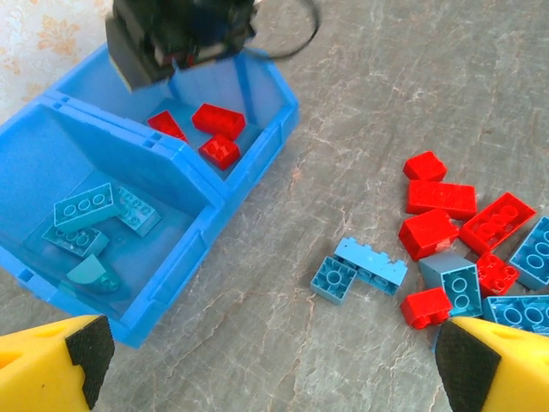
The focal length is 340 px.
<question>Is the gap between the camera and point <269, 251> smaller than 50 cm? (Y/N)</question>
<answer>Y</answer>
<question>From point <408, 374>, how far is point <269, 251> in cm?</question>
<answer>16.9 cm</answer>
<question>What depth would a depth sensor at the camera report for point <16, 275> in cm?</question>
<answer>25.0 cm</answer>
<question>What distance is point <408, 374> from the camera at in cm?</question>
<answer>28.1 cm</answer>
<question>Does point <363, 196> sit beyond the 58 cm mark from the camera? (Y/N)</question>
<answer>N</answer>
